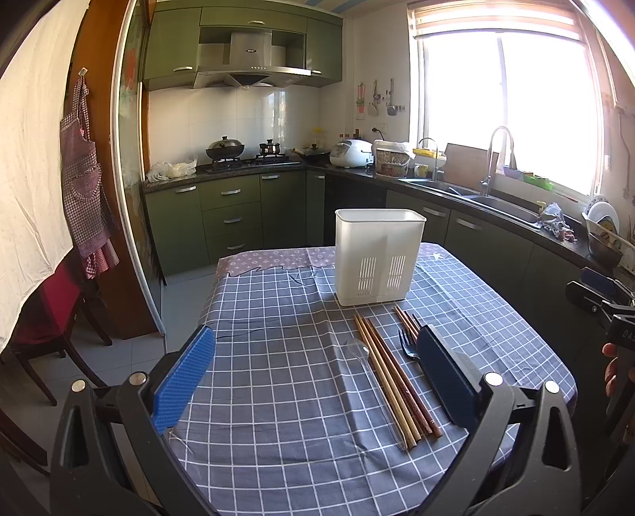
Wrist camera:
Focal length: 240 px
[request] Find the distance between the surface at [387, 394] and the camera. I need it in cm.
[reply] 25.5cm
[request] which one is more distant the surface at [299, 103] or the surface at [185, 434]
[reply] The surface at [299, 103]
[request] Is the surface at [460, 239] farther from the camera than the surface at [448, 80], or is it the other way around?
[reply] The surface at [448, 80]
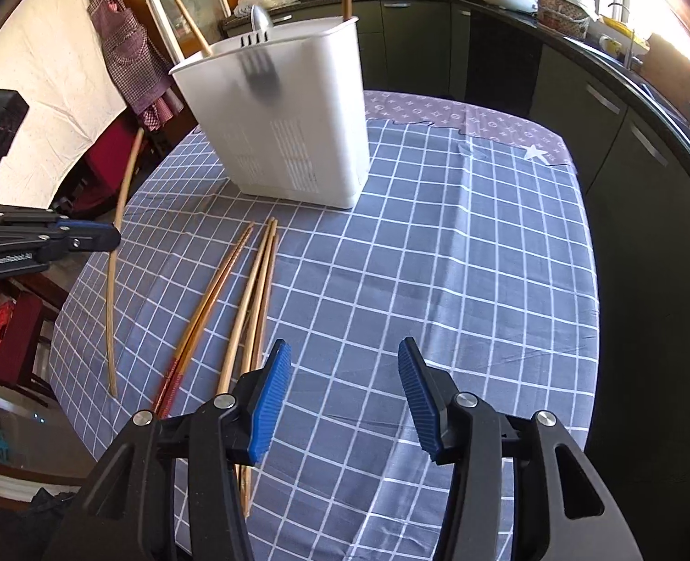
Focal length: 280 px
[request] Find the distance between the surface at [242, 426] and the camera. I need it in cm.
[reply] 7.0cm
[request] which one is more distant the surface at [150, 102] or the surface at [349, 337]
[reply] The surface at [150, 102]
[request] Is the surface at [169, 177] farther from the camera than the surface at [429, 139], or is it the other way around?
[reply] The surface at [169, 177]
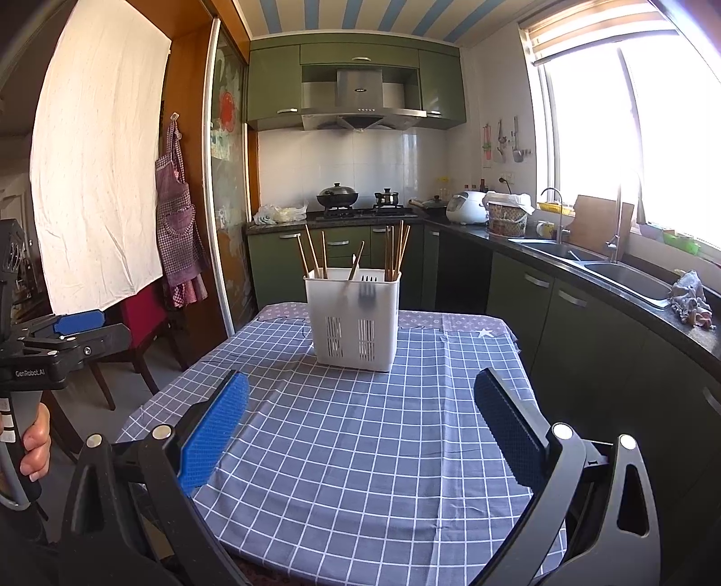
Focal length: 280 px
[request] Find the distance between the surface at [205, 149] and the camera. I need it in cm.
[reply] 106.2cm
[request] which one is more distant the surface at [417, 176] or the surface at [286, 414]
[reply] The surface at [417, 176]
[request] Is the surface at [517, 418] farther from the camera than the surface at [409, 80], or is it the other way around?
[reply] The surface at [409, 80]
